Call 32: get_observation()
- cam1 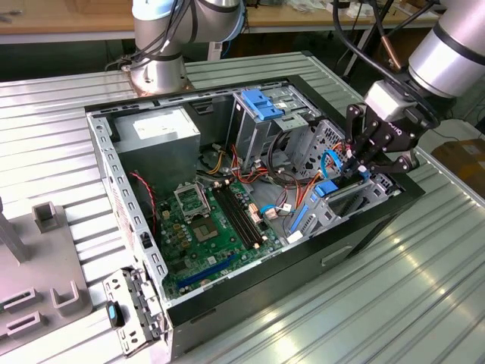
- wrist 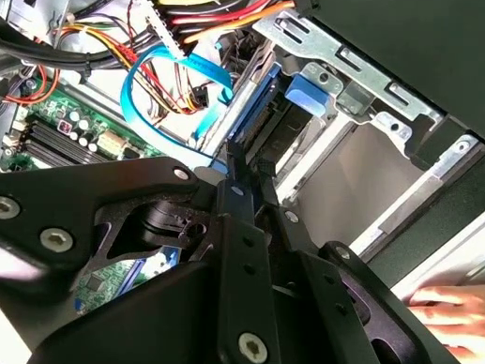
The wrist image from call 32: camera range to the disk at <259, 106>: 16.2 centimetres
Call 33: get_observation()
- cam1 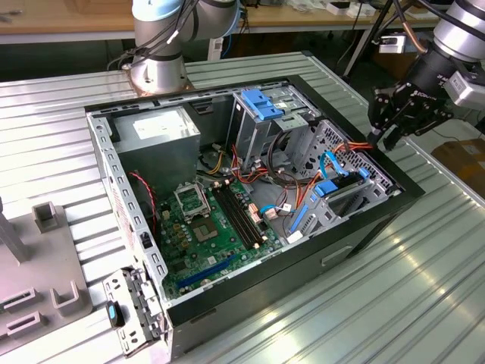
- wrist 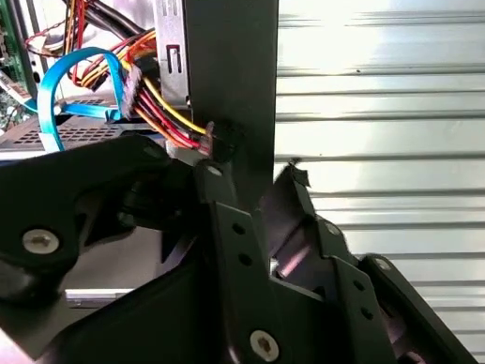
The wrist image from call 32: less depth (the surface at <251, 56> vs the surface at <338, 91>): the surface at <338, 91>
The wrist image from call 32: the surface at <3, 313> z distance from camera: 6.1 centimetres
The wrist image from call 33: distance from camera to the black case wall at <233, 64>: 15.3 centimetres
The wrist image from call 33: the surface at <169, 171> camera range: 11.0 centimetres
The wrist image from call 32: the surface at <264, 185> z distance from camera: 14.2 centimetres
